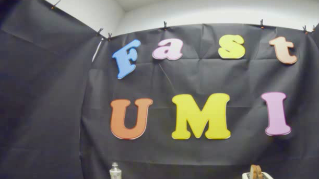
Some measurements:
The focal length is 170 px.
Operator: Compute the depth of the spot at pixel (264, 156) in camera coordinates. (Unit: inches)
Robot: 27.2in
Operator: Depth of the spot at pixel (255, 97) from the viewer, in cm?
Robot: 84.0cm
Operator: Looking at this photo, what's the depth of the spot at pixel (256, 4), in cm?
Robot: 118.9cm
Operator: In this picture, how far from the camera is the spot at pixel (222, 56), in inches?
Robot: 39.9in
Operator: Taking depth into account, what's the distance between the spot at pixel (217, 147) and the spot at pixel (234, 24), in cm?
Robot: 101.8cm
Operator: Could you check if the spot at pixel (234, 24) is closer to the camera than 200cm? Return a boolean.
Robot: True
